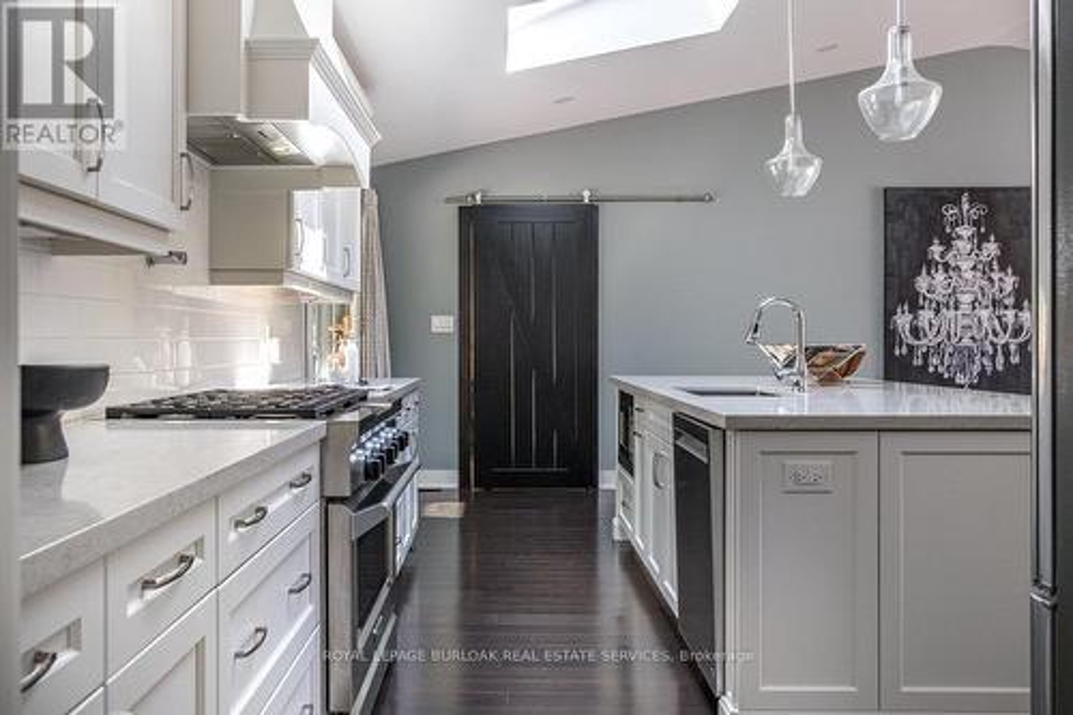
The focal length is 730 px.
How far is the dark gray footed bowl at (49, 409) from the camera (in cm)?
120.6
